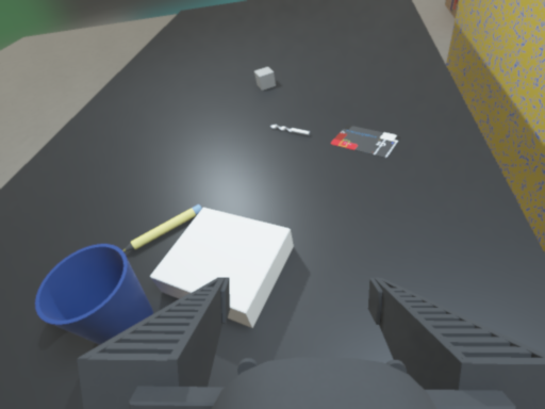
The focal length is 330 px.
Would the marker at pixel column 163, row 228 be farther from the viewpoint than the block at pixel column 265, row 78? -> no
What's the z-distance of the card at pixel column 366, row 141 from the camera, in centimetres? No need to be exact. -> About 49 cm.
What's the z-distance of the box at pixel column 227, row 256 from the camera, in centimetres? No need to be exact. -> Depth: 34 cm.
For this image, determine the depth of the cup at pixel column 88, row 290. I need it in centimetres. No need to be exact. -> Roughly 33 cm.
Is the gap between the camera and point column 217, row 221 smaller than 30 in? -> yes
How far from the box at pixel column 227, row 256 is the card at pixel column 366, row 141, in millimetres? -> Around 278 mm, point to point.
